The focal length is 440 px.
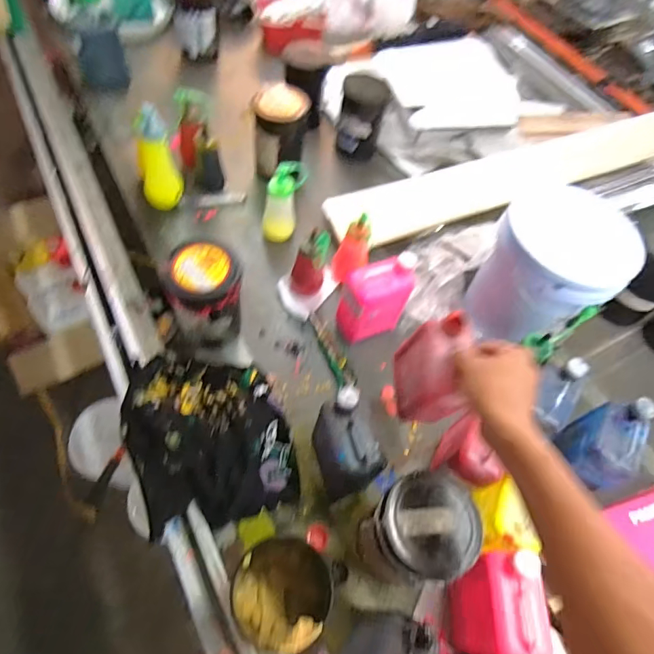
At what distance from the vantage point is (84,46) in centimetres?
92.1

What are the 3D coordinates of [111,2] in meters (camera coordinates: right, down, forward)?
(-0.535, -0.806, 1.098)

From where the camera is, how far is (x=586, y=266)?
0.675 metres

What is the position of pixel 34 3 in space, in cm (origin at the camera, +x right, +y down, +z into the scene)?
(-70.7, -78.3, 107.0)

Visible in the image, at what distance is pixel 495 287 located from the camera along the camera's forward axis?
708 millimetres

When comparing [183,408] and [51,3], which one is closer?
[183,408]

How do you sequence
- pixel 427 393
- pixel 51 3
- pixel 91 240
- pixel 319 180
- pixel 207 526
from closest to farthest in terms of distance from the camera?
1. pixel 427 393
2. pixel 207 526
3. pixel 91 240
4. pixel 319 180
5. pixel 51 3

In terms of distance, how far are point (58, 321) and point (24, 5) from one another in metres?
0.794

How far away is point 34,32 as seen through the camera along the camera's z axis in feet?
3.417

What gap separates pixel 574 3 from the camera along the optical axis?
7.141 feet

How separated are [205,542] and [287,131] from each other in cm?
72.1

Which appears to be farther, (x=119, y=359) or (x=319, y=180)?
(x=319, y=180)

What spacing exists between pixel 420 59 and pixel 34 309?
1231 mm

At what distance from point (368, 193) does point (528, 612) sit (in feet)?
2.494

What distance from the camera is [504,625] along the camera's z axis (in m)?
0.470

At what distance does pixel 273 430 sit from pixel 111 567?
0.876 metres

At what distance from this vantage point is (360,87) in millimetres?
891

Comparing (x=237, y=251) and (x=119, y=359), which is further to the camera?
(x=237, y=251)

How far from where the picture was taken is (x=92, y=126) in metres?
0.955

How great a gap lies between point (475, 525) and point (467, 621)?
0.135 meters

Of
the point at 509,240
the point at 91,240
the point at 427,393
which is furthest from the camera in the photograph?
the point at 91,240

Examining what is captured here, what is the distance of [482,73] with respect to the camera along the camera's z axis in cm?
105.7

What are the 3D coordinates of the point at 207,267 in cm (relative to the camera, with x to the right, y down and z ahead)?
(-17.0, -8.4, 62.6)
